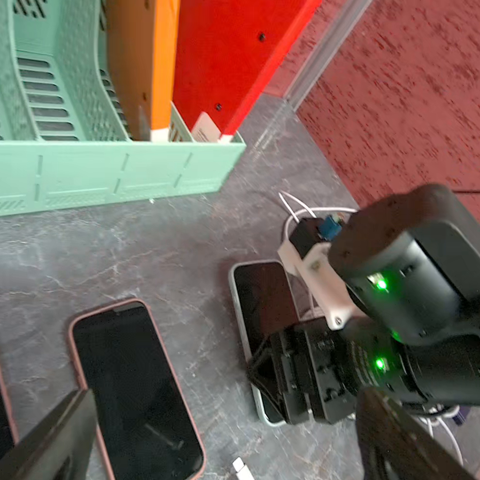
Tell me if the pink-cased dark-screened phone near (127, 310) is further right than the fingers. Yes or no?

No.

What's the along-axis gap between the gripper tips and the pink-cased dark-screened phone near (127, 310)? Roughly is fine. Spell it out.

Eighteen centimetres.

